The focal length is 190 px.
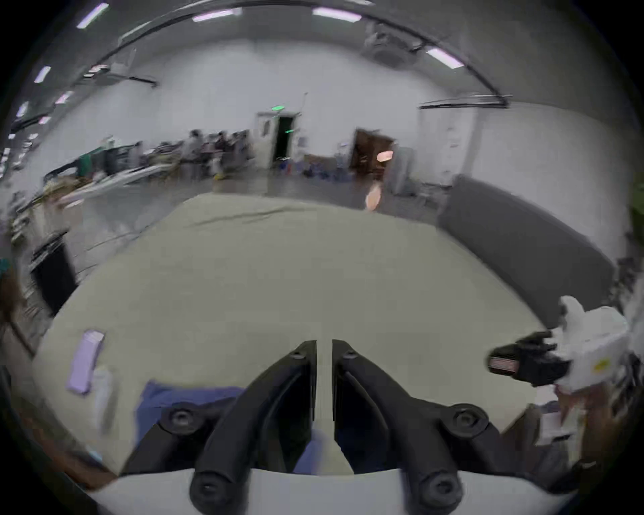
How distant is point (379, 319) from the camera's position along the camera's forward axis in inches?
19.07

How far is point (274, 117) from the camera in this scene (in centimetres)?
513.7

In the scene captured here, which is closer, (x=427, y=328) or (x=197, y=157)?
(x=427, y=328)

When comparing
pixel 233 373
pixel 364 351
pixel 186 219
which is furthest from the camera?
pixel 186 219

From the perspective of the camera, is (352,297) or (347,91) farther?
(347,91)

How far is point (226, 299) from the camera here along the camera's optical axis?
44.2 centimetres

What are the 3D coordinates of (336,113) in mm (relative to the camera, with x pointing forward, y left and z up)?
(5283, -496, 4908)

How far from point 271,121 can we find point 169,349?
699.1 centimetres

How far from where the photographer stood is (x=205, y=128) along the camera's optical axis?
190.58 inches

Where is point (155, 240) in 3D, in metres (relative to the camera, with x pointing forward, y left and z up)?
(0.585, 0.685, 0.072)

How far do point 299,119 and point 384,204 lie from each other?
13.453 feet

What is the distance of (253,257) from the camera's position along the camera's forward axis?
0.619 meters

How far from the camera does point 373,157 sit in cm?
683.0

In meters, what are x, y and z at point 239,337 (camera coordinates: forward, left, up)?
(0.363, 0.176, -0.169)

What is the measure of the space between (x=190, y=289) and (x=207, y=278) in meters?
0.064

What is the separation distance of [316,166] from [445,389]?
644.0cm

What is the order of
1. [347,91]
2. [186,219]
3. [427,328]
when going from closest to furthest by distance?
[427,328] < [186,219] < [347,91]

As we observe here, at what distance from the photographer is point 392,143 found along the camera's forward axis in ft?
19.996

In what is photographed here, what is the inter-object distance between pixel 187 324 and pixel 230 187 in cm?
383.6

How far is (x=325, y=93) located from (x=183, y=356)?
7293 mm

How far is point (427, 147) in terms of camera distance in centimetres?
610.2

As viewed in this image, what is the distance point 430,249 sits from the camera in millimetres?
986
